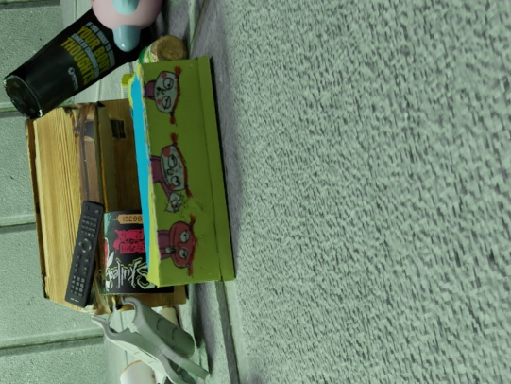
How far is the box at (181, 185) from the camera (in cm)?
88.0
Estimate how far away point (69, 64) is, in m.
1.086
